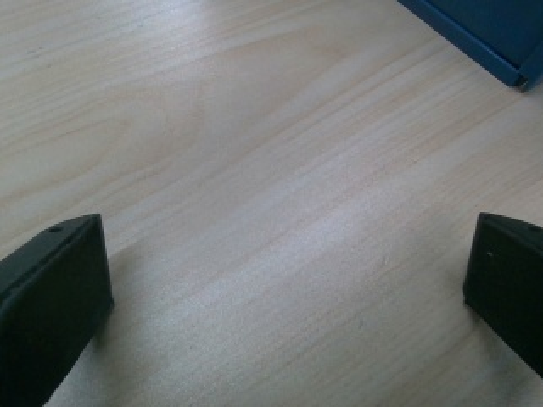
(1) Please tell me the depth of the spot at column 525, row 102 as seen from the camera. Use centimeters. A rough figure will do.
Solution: around 13 centimeters
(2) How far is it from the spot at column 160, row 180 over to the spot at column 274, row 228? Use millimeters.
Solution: around 38 millimeters
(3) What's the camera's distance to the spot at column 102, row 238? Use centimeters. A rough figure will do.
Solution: around 8 centimeters
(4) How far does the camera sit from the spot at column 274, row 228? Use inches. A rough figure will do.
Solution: around 4 inches
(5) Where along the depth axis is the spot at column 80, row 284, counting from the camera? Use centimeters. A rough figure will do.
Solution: around 7 centimeters
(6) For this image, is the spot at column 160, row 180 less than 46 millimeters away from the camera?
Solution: no
